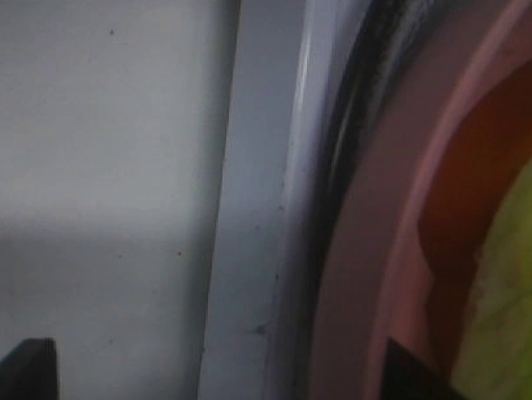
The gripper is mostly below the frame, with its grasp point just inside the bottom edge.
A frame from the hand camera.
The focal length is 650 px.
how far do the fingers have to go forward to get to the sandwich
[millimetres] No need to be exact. About 17 millimetres.
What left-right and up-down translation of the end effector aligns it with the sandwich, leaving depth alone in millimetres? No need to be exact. 69 millimetres to the right and 3 millimetres up to line up with the sandwich.
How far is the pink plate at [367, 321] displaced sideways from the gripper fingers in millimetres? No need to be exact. Just about 29 millimetres to the right.
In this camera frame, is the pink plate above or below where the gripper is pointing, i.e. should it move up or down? Head up to aim at the pink plate.
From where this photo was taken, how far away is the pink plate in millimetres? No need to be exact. It's roughly 114 millimetres from the lens.
